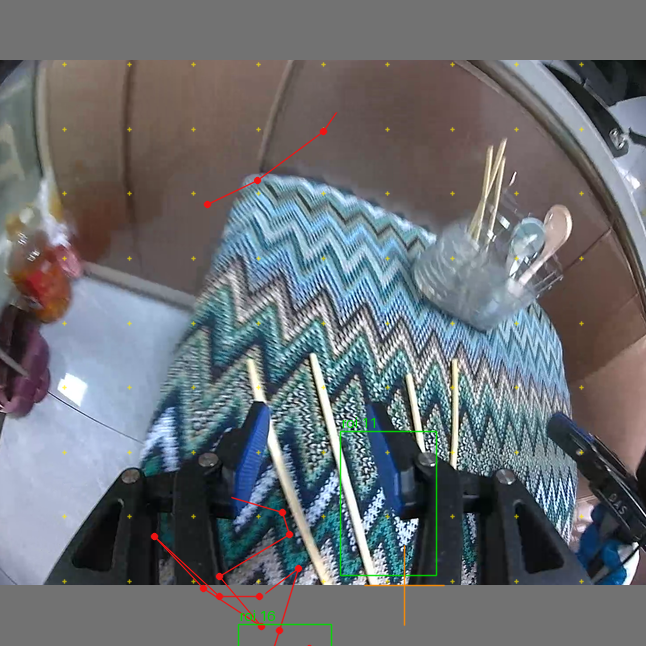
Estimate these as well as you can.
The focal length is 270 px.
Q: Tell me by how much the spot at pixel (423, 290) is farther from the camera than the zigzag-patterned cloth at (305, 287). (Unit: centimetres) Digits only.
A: 4.9
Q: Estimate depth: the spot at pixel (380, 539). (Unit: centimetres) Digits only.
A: 14.7
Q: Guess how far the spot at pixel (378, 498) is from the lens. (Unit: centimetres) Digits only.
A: 16.5
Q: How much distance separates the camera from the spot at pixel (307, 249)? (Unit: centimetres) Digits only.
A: 26.6
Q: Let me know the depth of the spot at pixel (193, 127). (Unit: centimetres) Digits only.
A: 28.7
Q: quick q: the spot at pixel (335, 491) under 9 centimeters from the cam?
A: no
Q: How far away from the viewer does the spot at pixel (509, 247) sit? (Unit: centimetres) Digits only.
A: 23.1
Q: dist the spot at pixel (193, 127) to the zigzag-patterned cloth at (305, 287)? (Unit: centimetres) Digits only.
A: 31.3
